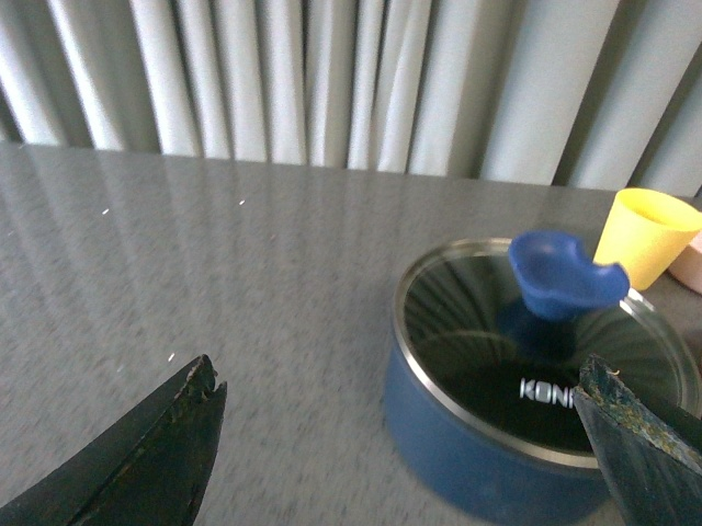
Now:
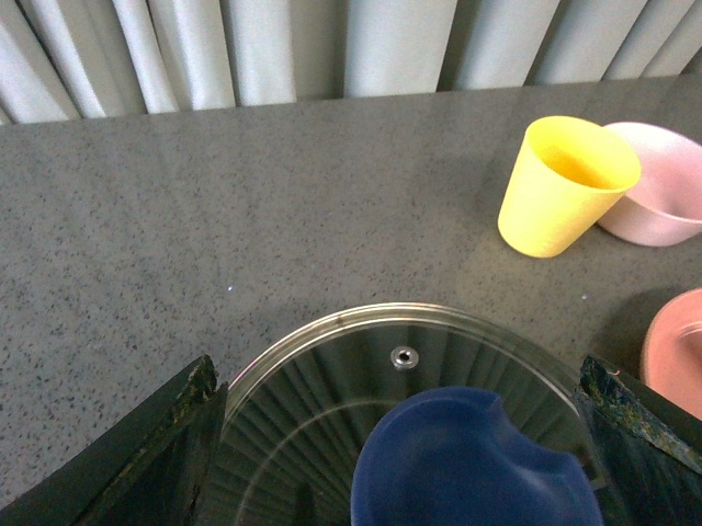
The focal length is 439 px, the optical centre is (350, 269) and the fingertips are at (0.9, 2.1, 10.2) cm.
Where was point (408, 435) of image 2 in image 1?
[528, 247]
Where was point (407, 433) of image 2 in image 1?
[527, 246]
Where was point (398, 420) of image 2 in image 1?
[520, 239]
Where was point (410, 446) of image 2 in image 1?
[534, 252]
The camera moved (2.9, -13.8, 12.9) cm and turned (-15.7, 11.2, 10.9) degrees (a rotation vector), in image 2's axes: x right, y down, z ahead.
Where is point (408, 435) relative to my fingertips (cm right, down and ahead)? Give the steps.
Match in image 1: (528, 247)
Lens distortion: small
With the camera's turn undone = (528, 247) rotated by (15.7, -11.2, -10.9) degrees = (423, 101)
Disparity in y = 101 - 435 = -334 px
Pixels from centre = 101 - 269 = -168 px
Depth = (focal length * move down - pixels from centre * move ahead) / disparity = (439 * (-13.8) - (-168) * 12.9) / (-334) = (-6058.2 - (-2167.2)) / (-334) = -3891 / (-334) = 11.6 cm
Right of the camera = (x - centre x) * depth / focal length = (408 - 350) * 11.6 / 439 = 1.5 cm
Down from the camera = (y - centre y) * depth / focal length = (435 - 269) * 11.6 / 439 = 4.4 cm
Offset = (right, down, depth) - fingertips = (1.5, 4.4, 11.6) - (0.9, 2.1, 10.2) = (0.6, 2.3, 1.4) cm
Is that point where the fingertips would close? no
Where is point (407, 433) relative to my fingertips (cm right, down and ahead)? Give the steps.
Match in image 1: (527, 246)
Lens distortion: small
With the camera's turn undone = (527, 246) rotated by (15.7, -11.2, -10.9) degrees = (422, 100)
Disparity in y = 100 - 433 = -333 px
Pixels from centre = 100 - 269 = -169 px
Depth = (focal length * move down - pixels from centre * move ahead) / disparity = (439 * (-13.8) - (-169) * 12.9) / (-333) = (-6058.2 - (-2180.1)) / (-333) = -3878.1 / (-333) = 11.6 cm
Right of the camera = (x - centre x) * depth / focal length = (407 - 350) * 11.6 / 439 = 1.5 cm
Down from the camera = (y - centre y) * depth / focal length = (433 - 269) * 11.6 / 439 = 4.3 cm
Offset = (right, down, depth) - fingertips = (1.5, 4.3, 11.6) - (0.9, 2.1, 10.2) = (0.6, 2.2, 1.4) cm
Is that point where the fingertips would close? no
